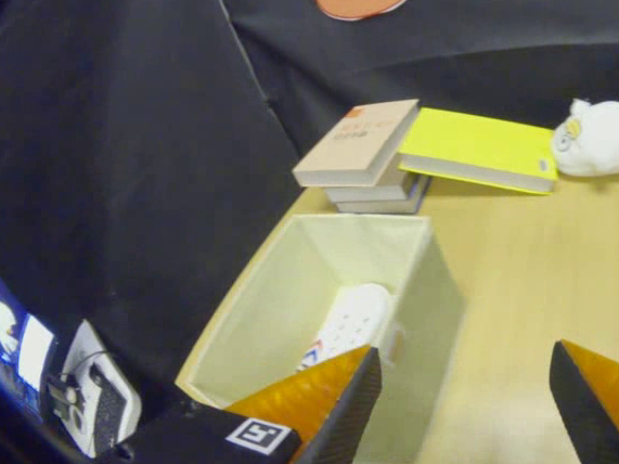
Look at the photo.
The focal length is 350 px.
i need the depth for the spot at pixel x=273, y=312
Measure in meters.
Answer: 0.426 m
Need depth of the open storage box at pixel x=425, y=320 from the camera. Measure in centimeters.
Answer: 31.6 cm
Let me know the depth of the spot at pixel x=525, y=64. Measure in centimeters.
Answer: 56.2 cm
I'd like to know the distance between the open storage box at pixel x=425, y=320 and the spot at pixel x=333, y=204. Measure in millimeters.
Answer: 369 mm
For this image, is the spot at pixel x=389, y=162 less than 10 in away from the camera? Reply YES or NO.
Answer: NO
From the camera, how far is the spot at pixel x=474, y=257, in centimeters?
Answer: 45.6 cm
